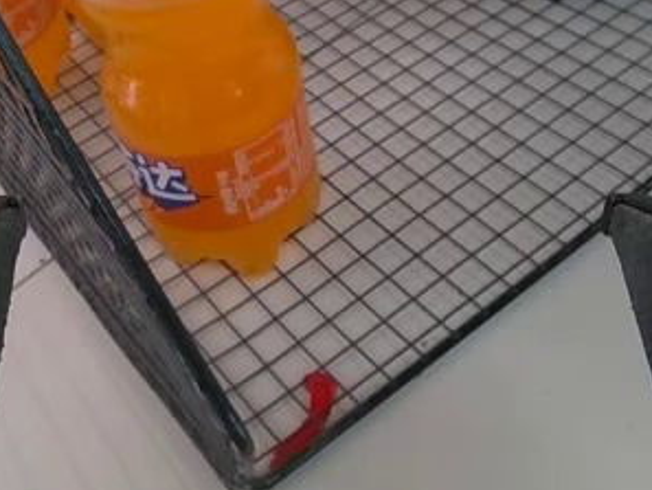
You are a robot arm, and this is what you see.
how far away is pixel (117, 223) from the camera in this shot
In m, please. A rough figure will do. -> 0.17
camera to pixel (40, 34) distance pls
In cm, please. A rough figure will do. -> 35
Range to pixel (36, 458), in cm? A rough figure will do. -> 26
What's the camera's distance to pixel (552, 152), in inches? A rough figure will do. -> 12
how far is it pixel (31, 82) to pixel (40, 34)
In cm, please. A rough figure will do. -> 21
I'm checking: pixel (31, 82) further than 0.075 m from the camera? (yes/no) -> Yes
